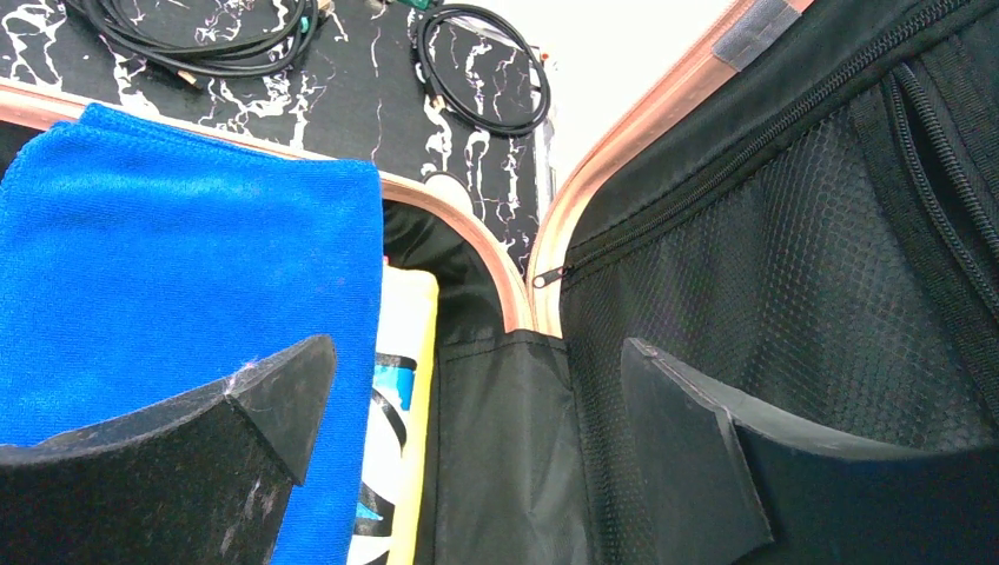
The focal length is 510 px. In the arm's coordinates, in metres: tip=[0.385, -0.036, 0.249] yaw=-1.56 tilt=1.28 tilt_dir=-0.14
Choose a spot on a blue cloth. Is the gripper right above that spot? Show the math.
Blue cloth: at (192, 246)
Going straight down, the gripper lands at: (372, 402)
Error right in the image ≈ -0.087 m
Error up in the image ≈ 0.061 m
Image right, in the arm's axes = (cos(yaw), sin(yaw)) = (cos(-1.56), sin(-1.56)) = (0.011, -1.000)
Image up, in the arm's axes = (-sin(yaw), cos(yaw)) = (1.000, 0.011)
Move = error right × image right + error up × image up = -0.087 × (0.011, -1.000) + 0.061 × (1.000, 0.011) = (0.060, 0.088) m
Target = tip + move = (0.385, -0.036) + (0.060, 0.088) = (0.445, 0.052) m
Length of the move = √(0.060² + 0.088²) = 0.107 m
Lined up (within 0.02 m)? 0.107 ≥ 0.02, so no
